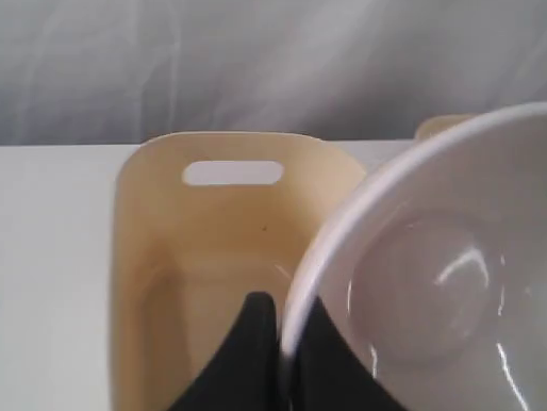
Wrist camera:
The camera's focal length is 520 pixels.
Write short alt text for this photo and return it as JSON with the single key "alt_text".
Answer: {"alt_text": "A tilted white round dish by dark gripper fingers, in front of a tan container on a pale surface"}
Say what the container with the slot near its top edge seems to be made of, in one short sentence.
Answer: It seems to be made of plastic.
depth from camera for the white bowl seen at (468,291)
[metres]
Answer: It's roughly 0.159 m from the lens.
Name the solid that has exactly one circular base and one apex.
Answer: A cone
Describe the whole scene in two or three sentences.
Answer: A glossy white round dish, tilted so its inside shows, fills the right side of the view, with the dark fingers of a gripper at its edge. Behind it, a tan container with rounded corners and a slot near its top edge rests on a pale surface, and part of another tan object shows at the right. A grey, fabric-like backdrop runs across the top.
